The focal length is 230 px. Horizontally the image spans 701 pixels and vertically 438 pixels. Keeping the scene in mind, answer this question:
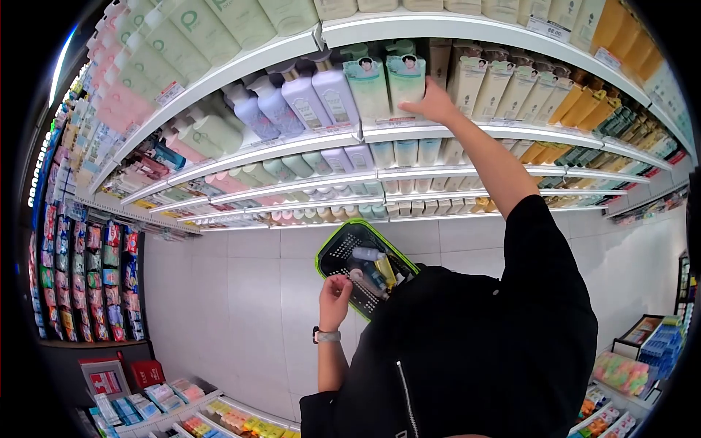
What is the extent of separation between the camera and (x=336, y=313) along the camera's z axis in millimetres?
492

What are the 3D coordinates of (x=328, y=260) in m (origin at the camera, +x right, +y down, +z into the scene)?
(-0.176, 0.201, 1.207)

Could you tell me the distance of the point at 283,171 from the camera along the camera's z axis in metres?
0.809

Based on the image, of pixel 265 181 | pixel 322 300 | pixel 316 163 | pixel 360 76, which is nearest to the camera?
pixel 360 76

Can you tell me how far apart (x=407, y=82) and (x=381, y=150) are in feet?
1.045

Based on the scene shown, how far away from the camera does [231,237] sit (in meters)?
1.651

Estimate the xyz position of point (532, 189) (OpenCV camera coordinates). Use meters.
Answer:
(0.304, -0.059, 0.308)

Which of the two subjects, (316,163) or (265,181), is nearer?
(316,163)

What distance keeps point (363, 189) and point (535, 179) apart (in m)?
0.847

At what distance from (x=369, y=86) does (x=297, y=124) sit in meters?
0.229

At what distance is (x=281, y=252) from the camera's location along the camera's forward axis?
159.5 centimetres

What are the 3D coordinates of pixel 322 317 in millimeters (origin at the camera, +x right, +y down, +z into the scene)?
(-91, 224, 497)

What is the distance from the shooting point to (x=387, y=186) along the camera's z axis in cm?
106.8

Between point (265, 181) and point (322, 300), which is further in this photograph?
point (265, 181)

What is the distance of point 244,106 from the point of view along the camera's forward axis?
1.498 feet

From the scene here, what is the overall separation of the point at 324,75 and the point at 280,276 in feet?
4.789

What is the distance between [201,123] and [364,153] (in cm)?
53.2

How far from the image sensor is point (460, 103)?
442mm

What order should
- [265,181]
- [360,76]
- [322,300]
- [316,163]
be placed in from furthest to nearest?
[265,181] → [316,163] → [322,300] → [360,76]

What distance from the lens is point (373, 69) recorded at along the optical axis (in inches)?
14.19

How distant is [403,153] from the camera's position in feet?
2.429

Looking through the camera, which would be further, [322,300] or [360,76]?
[322,300]

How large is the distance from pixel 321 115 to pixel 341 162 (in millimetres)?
269
